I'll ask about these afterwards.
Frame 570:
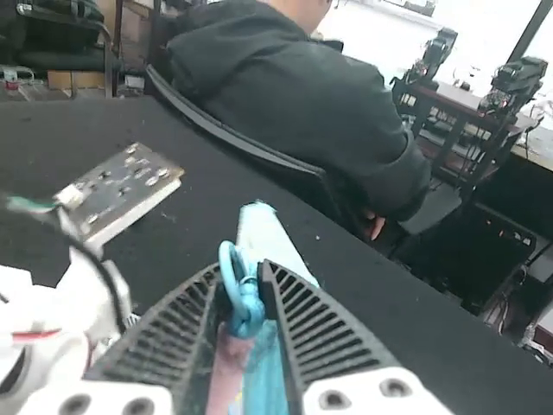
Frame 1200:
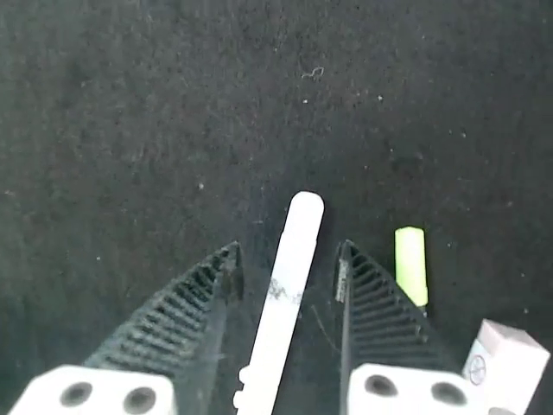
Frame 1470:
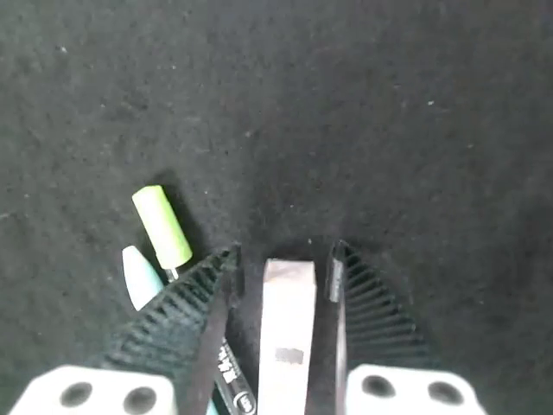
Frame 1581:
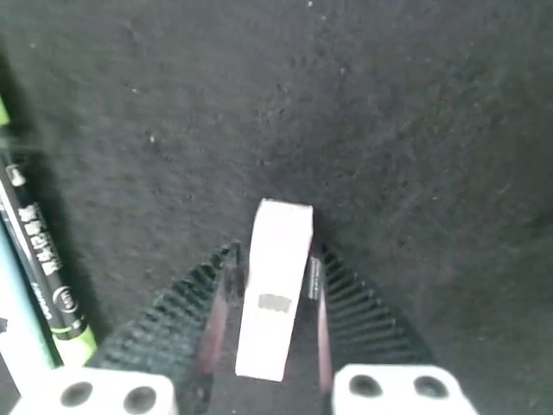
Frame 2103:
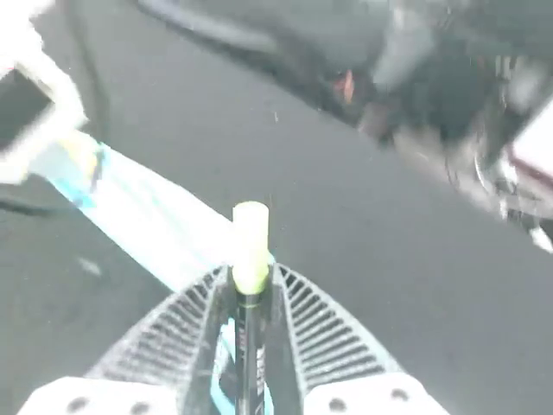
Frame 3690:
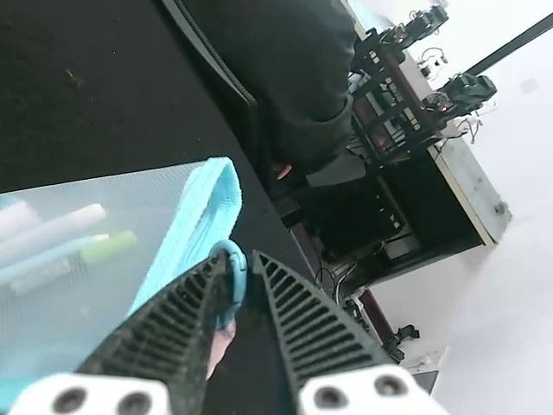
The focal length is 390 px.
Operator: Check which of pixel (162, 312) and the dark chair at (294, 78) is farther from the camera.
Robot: The dark chair at (294, 78)
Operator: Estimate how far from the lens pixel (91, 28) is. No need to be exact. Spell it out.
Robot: Four hundred forty-nine millimetres
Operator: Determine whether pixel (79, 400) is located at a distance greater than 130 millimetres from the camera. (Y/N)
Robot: N
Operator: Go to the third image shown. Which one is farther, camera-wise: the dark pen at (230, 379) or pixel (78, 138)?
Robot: The dark pen at (230, 379)
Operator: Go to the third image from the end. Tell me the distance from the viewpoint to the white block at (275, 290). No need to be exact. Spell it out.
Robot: One hundred twenty-three millimetres
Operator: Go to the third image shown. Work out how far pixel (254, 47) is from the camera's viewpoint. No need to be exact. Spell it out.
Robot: One hundred thirteen millimetres
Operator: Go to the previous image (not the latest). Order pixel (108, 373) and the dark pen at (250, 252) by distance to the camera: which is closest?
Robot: Pixel (108, 373)
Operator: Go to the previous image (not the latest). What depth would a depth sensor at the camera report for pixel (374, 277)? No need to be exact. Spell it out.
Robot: Three hundred ninety-one millimetres
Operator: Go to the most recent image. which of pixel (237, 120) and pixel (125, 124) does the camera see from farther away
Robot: Pixel (237, 120)
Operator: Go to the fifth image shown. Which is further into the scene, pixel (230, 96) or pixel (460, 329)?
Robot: Pixel (230, 96)
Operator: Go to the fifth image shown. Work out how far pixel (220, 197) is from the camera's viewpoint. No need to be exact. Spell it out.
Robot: Four hundred fourteen millimetres
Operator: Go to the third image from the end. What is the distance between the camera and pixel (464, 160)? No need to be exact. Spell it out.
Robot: One hundred twelve millimetres
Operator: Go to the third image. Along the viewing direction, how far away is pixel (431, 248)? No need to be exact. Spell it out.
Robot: One hundred thirty millimetres
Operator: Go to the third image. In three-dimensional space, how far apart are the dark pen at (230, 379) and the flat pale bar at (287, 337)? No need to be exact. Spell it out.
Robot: Thirty-three millimetres
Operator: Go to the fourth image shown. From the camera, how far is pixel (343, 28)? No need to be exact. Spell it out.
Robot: Ninety-nine millimetres
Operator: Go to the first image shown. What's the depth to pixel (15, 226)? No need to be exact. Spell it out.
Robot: Three hundred fifty-seven millimetres
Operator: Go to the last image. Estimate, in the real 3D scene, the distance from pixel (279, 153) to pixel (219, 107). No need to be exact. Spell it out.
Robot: One hundred forty-seven millimetres
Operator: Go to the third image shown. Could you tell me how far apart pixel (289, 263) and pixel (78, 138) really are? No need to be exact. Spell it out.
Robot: Seventy-nine millimetres
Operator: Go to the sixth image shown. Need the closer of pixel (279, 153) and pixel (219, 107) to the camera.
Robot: Pixel (219, 107)
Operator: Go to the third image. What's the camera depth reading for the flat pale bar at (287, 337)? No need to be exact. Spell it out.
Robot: One hundred thirty millimetres
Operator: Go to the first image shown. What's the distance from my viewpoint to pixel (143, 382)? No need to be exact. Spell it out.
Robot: Eighty-one millimetres
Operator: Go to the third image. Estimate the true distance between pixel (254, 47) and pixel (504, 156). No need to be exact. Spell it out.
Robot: Eighty-one millimetres
